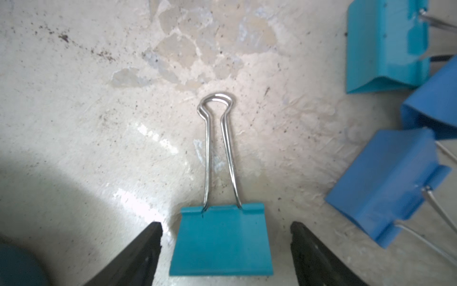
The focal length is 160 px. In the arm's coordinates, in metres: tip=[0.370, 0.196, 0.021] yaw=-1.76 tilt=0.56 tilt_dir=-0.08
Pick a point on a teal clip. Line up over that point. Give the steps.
Teal clip: at (221, 242)
Spot straight below the gripper: (226, 233)
Offset right in the picture ≈ -0.002 m
Offset up in the picture ≈ 0.000 m
Picture right, in the arm's axes = (cos(yaw), sin(yaw)) = (cos(-1.76), sin(-1.76)) = (-0.188, -0.982)
Picture up, in the arm's axes = (-sin(yaw), cos(yaw)) = (0.982, -0.188)
Move = offset right × picture right + offset up × picture up = -0.002 × (-0.188, -0.982) + 0.000 × (0.982, -0.188) = (0.000, 0.002) m
New position = tip + move = (0.370, 0.196) + (0.000, 0.002) = (0.370, 0.198) m
Length of the move = √(0.000² + 0.002²) = 0.002 m
Already lined up (within 0.02 m)? 0.002 < 0.02, so yes
